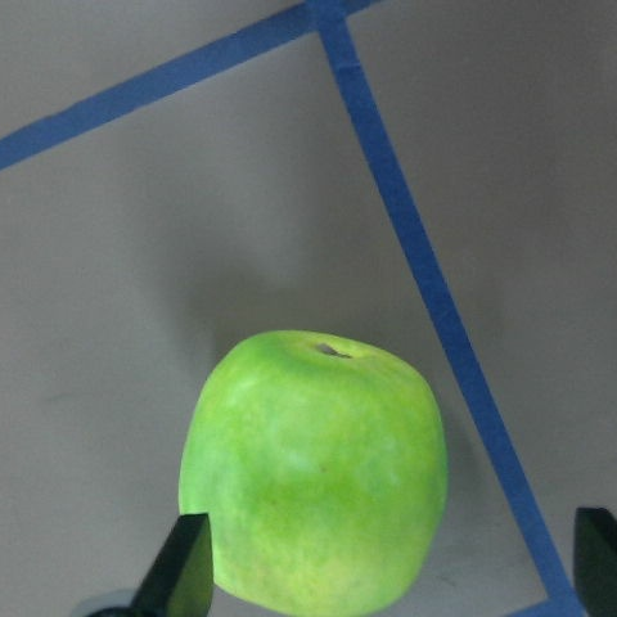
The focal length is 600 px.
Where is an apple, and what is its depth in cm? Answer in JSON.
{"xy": [315, 465], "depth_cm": 15.6}
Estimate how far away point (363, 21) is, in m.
0.200
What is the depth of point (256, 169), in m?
0.207
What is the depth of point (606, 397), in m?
0.224
